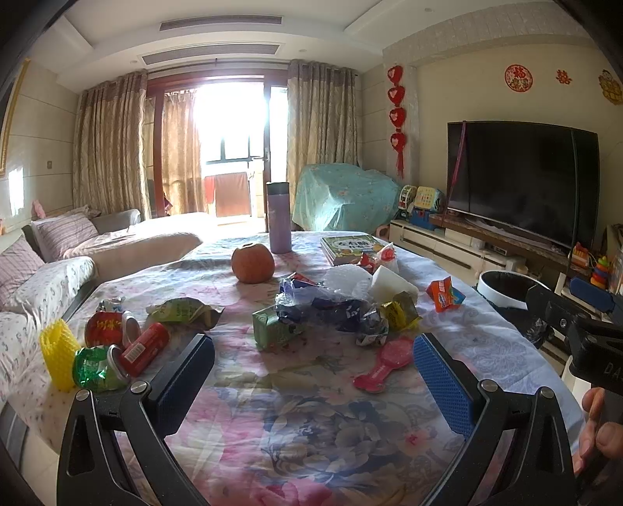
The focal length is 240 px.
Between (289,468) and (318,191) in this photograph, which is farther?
(318,191)

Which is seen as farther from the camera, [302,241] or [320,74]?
[320,74]

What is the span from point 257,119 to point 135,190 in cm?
215.5

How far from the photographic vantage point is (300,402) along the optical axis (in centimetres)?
21.3

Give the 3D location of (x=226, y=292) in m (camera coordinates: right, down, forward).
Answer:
(-0.164, 0.045, 0.429)

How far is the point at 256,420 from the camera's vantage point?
0.189m

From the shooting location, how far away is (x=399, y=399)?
8.17 inches

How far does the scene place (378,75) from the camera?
80.37 inches

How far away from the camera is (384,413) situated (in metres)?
0.193

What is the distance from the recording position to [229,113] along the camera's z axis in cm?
288.8

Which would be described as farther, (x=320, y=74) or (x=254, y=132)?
(x=254, y=132)

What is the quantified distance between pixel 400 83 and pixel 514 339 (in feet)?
8.024

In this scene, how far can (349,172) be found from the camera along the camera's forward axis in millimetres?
2254

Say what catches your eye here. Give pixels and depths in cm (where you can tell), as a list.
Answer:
- pink toy (386, 364): 25.7 cm
- sofa (58, 253)
- TV (522, 179)
- book (351, 247): 58.7 cm
- green carton (273, 331): 28.6 cm
- green wrapper (183, 311): 31.9 cm

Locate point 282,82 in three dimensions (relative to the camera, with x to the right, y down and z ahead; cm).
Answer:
(-37.0, -213.8, 214.5)

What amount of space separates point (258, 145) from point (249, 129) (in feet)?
0.986

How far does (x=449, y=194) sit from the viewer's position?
145.4 centimetres

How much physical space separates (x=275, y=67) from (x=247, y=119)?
45.58 inches
